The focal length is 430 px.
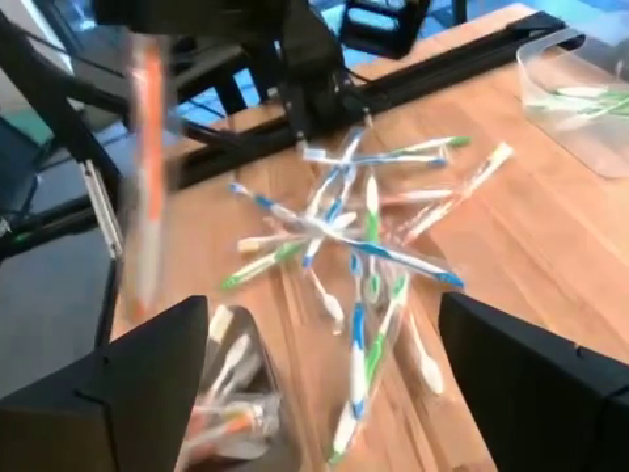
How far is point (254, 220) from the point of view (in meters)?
0.577

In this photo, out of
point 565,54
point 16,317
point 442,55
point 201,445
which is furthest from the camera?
point 16,317

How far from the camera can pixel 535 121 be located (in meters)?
0.557

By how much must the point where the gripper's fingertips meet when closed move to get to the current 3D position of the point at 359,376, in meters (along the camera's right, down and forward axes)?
(0.034, 0.103, 0.258)

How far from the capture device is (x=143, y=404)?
0.221 ft

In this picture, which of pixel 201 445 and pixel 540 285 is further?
pixel 540 285

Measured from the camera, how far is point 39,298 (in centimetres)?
197.2

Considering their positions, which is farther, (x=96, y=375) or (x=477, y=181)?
(x=477, y=181)

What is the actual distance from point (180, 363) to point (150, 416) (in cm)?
1.4

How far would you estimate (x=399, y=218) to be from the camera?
0.505 meters

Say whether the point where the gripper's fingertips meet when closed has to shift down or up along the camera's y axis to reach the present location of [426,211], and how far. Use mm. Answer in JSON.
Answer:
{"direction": "up", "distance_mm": 47}

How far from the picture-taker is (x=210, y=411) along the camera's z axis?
329 millimetres

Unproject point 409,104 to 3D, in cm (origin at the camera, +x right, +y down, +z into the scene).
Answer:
(14.8, -20.7, 67.2)

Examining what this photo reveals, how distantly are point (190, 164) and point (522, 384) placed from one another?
2.272 feet

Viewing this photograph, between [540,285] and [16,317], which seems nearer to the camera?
[540,285]

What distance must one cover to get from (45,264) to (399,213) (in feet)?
7.427

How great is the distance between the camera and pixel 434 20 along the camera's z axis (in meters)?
2.825

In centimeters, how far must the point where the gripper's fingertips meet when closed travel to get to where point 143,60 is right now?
9.0

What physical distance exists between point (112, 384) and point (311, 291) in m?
0.410

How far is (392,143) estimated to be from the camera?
61.3cm

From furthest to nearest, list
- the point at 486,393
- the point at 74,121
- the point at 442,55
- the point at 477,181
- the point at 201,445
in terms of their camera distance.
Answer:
the point at 442,55 → the point at 74,121 → the point at 477,181 → the point at 201,445 → the point at 486,393

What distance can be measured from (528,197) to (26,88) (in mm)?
632

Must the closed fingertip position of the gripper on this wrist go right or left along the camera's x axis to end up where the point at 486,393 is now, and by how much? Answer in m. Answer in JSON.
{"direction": "right", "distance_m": 0.031}

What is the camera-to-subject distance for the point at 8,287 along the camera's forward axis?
6.912 feet

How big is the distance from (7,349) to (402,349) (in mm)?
2046

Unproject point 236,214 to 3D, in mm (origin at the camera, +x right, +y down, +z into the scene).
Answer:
(-112, -31, 600)

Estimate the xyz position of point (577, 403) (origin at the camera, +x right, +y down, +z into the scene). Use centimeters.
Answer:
(3.9, 2.5, 6.4)
